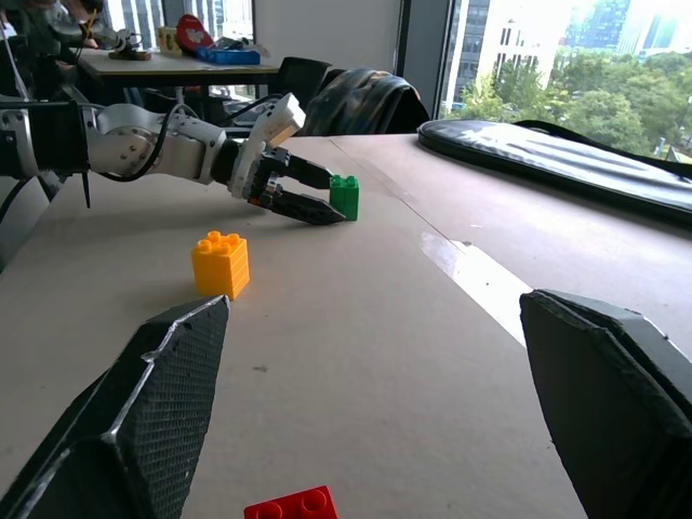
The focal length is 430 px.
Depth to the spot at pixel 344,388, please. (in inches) Around 9.6in.
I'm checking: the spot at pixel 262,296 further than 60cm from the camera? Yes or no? no
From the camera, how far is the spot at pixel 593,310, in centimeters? It's about 7.7cm away.
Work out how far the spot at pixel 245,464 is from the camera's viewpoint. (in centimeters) Close to 20.1cm.
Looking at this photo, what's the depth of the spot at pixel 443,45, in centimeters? About 108.6cm.
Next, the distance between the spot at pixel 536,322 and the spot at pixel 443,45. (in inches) 45.8in
